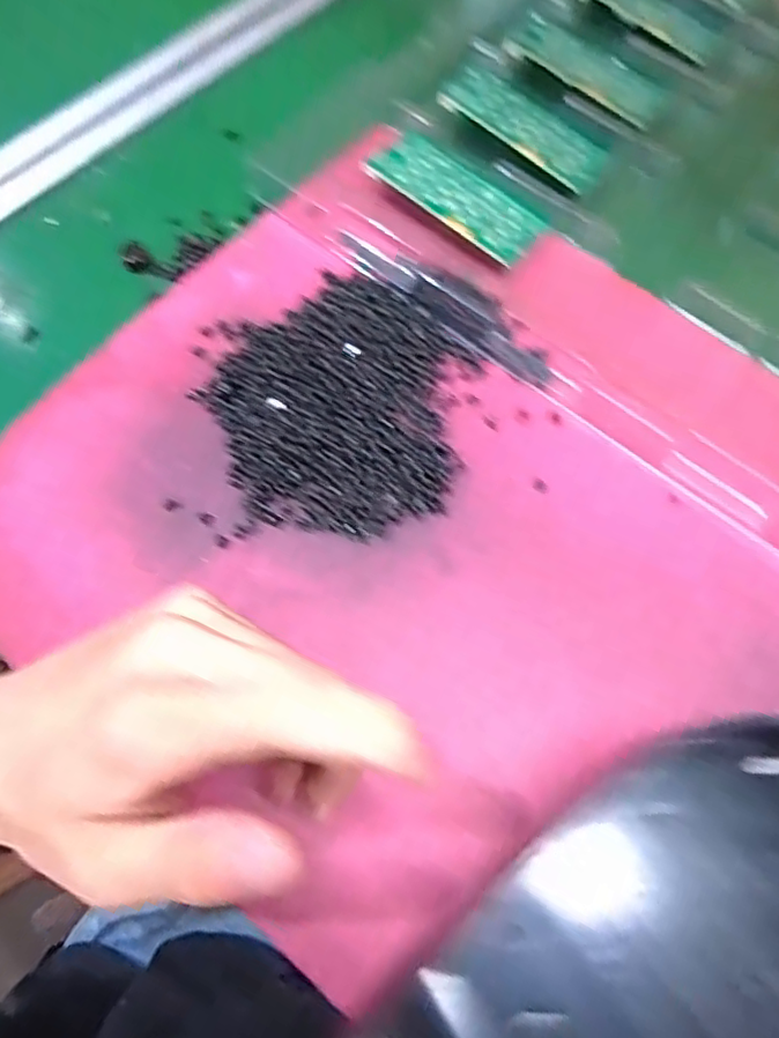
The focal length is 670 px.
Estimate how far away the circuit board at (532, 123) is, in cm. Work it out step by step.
Edge pixels: (453, 79), (598, 176)
Physical span ≈ 9.8 cm
Span in the image = sqrt((598 - 453)^2 + (176 - 79)^2) = 174 px
Distance = focal length * physical span / span in the image = 670 * 9.8 / 174 = 37.7 cm
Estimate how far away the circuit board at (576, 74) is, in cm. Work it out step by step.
Edge pixels: (517, 27), (659, 112)
Physical span ≈ 9.8 cm
Span in the image = sqrt((659 - 517)^2 + (112 - 27)^2) = 165 px
Distance = focal length * physical span / span in the image = 670 * 9.8 / 165 = 39.8 cm
